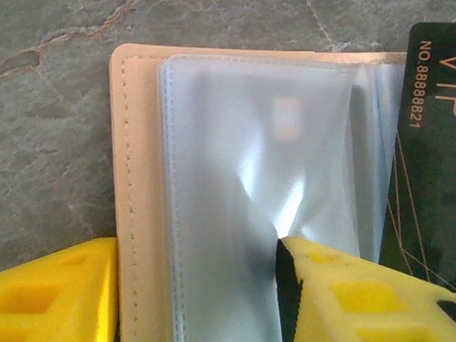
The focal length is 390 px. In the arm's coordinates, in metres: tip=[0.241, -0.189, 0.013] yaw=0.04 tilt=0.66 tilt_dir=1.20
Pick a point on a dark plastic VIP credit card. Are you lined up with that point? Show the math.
Dark plastic VIP credit card: at (454, 174)
Where the gripper would land if lowered straight down: (202, 259)
Gap right in the image ≈ 0.064 m
Gap up in the image ≈ 0.018 m
Image right, in the arm's axes = (cos(yaw), sin(yaw)) = (cos(0.04), sin(0.04)) = (0.999, 0.040)
Image up, in the arm's axes = (-sin(yaw), cos(yaw)) = (-0.040, 0.999)
Move = gap right × image right + gap up × image up = 0.064 × (0.999, 0.040) + 0.018 × (-0.040, 0.999) = (0.063, 0.021) m
Target = tip + move = (0.241, -0.189) + (0.063, 0.021) = (0.304, -0.168) m
Length of the move = √(0.063² + 0.021²) = 0.066 m
Lined up (within 0.02 m)? 0.066 ≥ 0.02, so no
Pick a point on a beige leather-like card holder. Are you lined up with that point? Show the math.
Beige leather-like card holder: at (133, 204)
Where the gripper would land if lowered straight down: (202, 259)
Gap right in the image ≈ -0.016 m
Gap up in the image ≈ 0.014 m
Image right, in the arm's axes = (cos(yaw), sin(yaw)) = (cos(0.04), sin(0.04)) = (0.999, 0.040)
Image up, in the arm's axes = (-sin(yaw), cos(yaw)) = (-0.040, 0.999)
Move = gap right × image right + gap up × image up = -0.016 × (0.999, 0.040) + 0.014 × (-0.040, 0.999) = (-0.017, 0.013) m
Target = tip + move = (0.241, -0.189) + (-0.017, 0.013) = (0.224, -0.176) m
Length of the move = √((-0.017)² + 0.013²) = 0.021 m
Lined up (within 0.02 m)? 0.021 ≥ 0.02, so no
